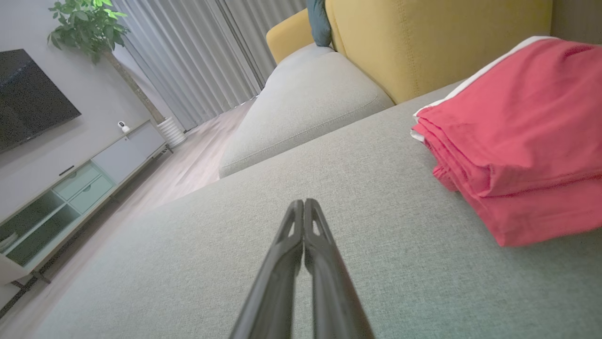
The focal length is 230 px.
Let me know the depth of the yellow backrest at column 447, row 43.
45.1 cm
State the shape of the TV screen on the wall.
The TV screen is rectangular.
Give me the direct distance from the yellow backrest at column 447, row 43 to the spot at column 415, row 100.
16.5 cm
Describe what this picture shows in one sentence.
A gripper points across a grey sofa seat with a folded red cloth on it, in a living room with a TV, a low cabinet, a potted plant and grey curtains.
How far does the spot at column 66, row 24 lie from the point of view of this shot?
238.4 cm
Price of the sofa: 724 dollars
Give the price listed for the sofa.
724 dollars
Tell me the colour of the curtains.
The curtains are grey.
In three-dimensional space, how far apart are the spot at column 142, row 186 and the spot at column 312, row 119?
250.3 cm
